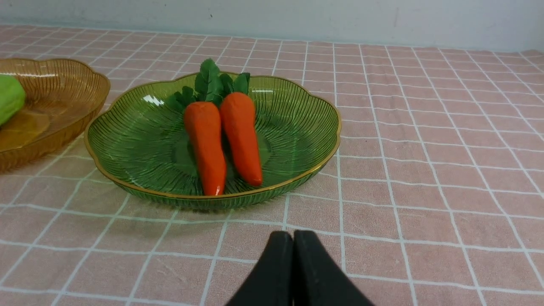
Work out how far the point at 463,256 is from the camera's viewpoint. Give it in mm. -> 305 millimeters.
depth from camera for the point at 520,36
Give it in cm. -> 70.6 centimeters.
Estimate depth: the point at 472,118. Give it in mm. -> 497 millimeters.
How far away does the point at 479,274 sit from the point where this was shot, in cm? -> 29.1 centimeters.
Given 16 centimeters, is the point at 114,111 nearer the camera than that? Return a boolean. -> False
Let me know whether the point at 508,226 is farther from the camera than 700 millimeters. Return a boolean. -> False
